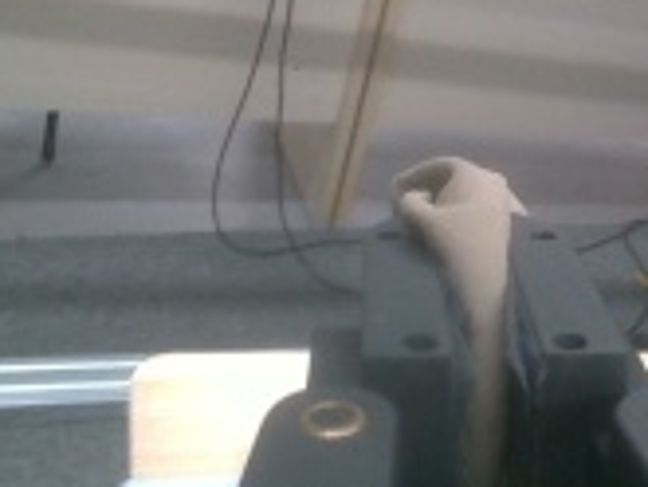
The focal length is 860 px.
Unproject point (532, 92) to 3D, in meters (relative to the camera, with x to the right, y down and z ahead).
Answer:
(0.399, -0.289, 1.606)

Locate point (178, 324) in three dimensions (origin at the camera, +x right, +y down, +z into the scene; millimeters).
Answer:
(-231, 129, 1390)

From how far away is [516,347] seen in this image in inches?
3.42

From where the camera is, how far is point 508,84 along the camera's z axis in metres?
1.583

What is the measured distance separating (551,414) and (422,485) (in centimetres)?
1.4

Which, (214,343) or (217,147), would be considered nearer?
(214,343)

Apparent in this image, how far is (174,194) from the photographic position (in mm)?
1653

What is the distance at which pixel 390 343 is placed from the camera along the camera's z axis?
81 millimetres

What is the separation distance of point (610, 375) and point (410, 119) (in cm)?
154.1

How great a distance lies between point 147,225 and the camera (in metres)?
1.567

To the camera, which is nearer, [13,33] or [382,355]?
[382,355]

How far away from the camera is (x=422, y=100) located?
5.147 feet

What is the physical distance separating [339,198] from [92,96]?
512 millimetres

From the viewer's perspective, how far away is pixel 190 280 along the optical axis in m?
1.473

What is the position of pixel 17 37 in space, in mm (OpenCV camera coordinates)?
(-450, -305, 1283)

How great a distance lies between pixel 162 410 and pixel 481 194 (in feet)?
1.186

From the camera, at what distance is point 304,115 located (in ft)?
4.964

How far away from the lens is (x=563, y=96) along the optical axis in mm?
1625

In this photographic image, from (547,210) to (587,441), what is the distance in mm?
1894

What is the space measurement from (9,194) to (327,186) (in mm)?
574

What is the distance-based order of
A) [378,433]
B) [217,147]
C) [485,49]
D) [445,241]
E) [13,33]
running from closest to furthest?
[378,433]
[445,241]
[13,33]
[485,49]
[217,147]

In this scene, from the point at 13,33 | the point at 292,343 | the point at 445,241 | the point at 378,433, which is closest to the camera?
the point at 378,433

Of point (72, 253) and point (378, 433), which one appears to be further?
point (72, 253)
